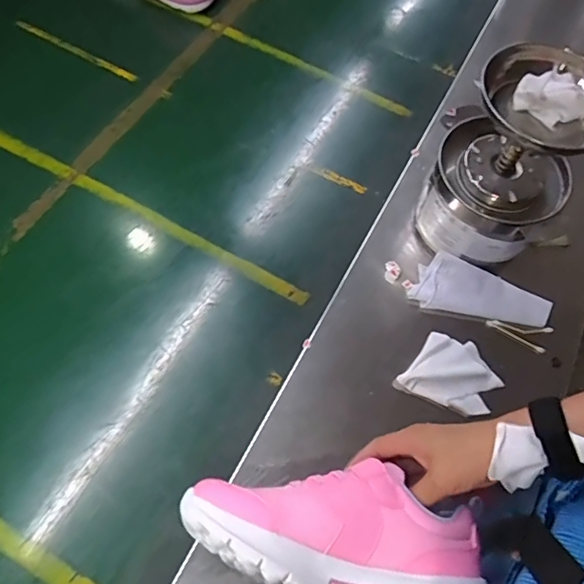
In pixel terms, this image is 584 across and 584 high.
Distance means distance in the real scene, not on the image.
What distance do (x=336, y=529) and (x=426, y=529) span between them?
7.4 centimetres

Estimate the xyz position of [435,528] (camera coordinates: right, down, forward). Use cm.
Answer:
(11.5, 18.9, 41.7)

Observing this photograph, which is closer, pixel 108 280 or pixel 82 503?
pixel 82 503

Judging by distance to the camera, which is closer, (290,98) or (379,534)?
(379,534)

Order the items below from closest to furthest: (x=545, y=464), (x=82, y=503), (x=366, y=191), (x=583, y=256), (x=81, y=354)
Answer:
(x=545, y=464) → (x=82, y=503) → (x=81, y=354) → (x=366, y=191) → (x=583, y=256)

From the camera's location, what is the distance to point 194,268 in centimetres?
60.8

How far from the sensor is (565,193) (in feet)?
1.687

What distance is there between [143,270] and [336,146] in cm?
31.6

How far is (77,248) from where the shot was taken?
612mm

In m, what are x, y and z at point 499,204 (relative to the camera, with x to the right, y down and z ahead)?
(0.215, -0.091, 0.517)

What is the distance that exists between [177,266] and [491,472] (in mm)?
395

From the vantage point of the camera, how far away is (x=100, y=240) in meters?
0.617

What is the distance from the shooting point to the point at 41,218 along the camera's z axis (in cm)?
63.4

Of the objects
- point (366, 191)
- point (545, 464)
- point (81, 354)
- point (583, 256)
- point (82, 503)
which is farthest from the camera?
point (583, 256)

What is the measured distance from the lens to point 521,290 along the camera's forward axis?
58.3 cm

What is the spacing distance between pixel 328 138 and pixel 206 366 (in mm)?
364

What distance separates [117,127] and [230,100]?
0.160 meters

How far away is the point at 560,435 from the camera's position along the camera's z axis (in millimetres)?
377

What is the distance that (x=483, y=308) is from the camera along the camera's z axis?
1.885 ft

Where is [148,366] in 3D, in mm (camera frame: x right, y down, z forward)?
(-156, 80, 566)

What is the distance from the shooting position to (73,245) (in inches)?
24.17

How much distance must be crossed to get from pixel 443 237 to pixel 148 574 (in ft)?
1.451

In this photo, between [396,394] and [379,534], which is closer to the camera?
[379,534]
